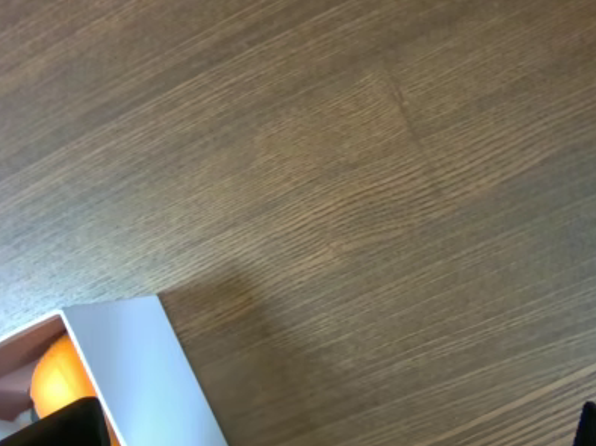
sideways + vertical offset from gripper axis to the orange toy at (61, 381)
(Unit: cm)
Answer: 15.3 centimetres left / 10.0 centimetres down
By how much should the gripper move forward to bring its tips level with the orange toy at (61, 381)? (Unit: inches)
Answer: around 5.0 inches
